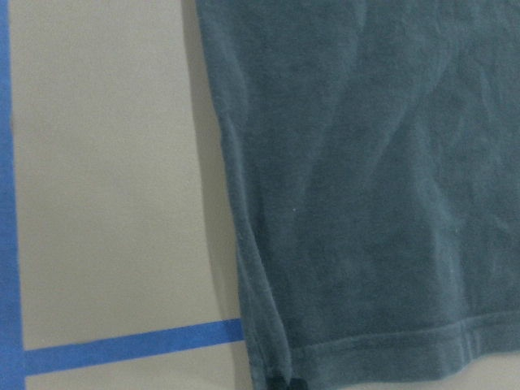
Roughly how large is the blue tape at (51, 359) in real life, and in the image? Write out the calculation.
True size: about 8.6 cm
Edge pixels: (25, 363), (241, 330)
Apparent size = sqrt((241 - 25)^2 + (363 - 330)^2) = 219 px
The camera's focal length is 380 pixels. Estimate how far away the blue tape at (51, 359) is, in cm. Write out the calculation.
Distance = focal length * true size / apparent size = 380 * 8.6 / 219 = 14.9 cm
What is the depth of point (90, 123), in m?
0.158
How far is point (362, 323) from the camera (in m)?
0.181
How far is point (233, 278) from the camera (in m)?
0.168
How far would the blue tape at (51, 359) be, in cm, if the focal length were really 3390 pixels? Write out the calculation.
Distance = focal length * true size / apparent size = 3390 * 8.6 / 219 = 133.1 cm
